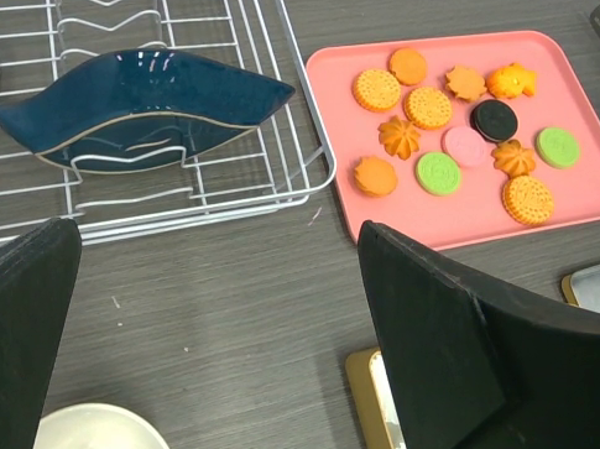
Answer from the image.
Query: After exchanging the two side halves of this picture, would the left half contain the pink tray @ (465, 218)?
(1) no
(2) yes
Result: 2
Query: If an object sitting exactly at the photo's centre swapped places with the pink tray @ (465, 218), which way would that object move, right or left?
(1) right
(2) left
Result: 1
